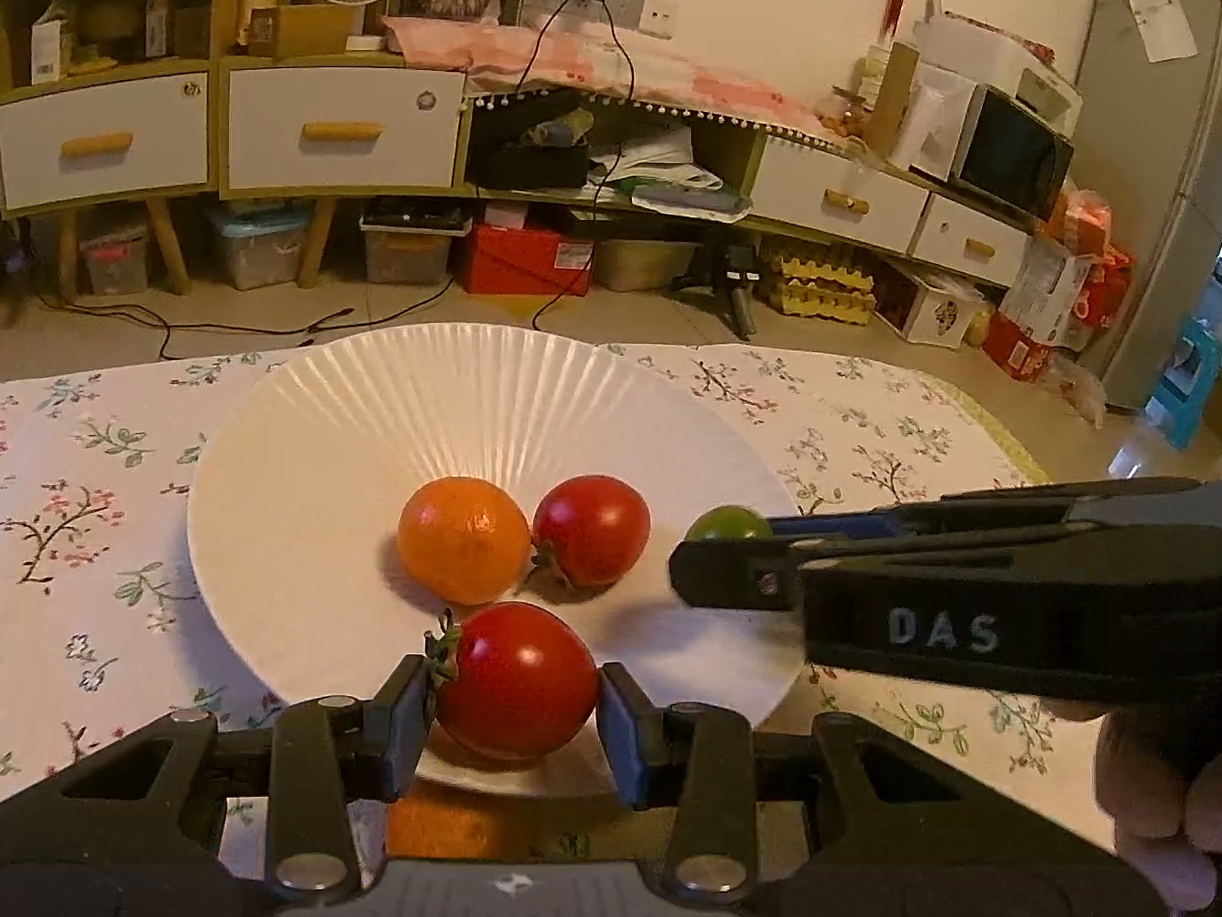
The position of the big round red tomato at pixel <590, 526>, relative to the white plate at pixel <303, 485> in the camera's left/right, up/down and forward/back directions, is 9.8 cm to the right, 1.4 cm down and 0.4 cm back.
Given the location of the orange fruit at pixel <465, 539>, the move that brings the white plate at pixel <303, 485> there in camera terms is 5.8 cm to the right, 1.8 cm down and 2.2 cm back.
